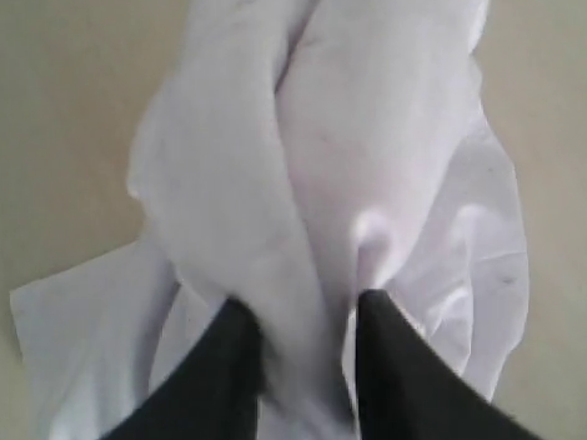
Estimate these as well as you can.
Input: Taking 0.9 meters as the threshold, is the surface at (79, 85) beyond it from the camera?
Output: No.
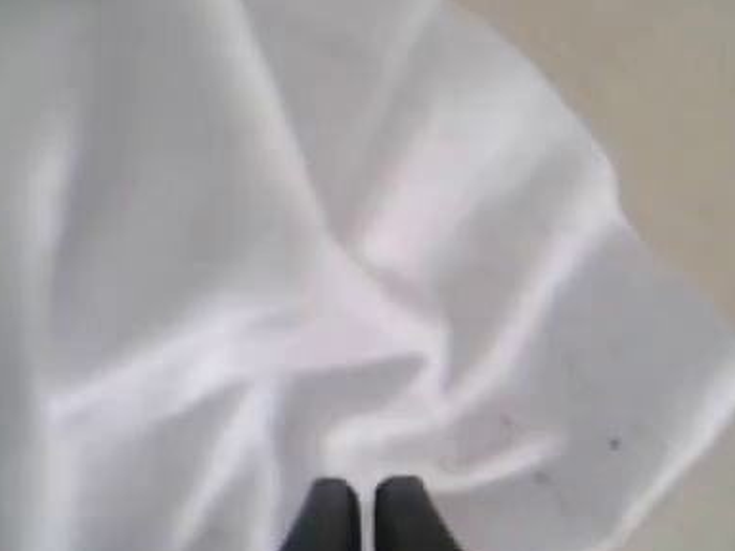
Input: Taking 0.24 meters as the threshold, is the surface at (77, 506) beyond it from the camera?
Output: No.
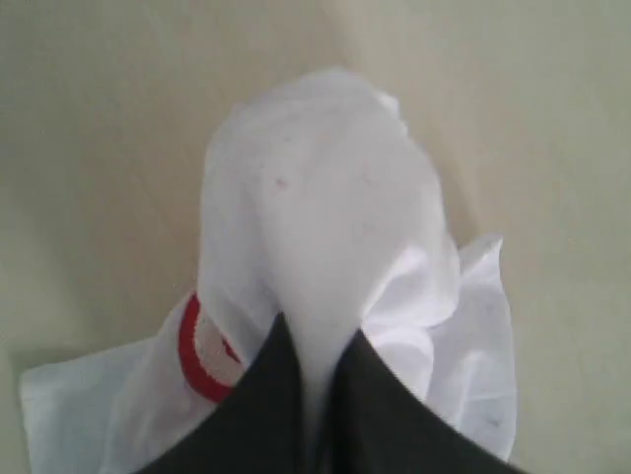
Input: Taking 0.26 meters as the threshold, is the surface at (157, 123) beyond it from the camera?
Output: Yes.
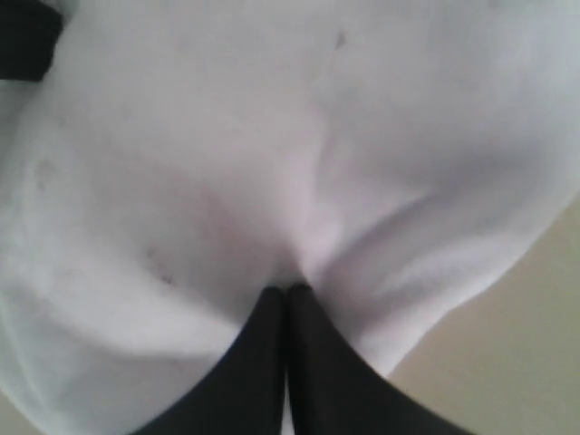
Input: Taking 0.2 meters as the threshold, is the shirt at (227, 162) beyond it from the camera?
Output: No.
